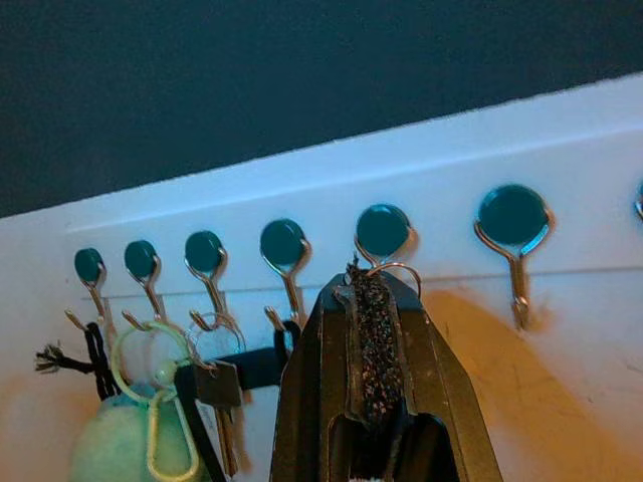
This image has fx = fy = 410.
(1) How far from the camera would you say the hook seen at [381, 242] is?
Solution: About 6 inches.
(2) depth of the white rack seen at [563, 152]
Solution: About 5 inches.
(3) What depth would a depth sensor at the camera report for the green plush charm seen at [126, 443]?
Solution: About 7 inches.
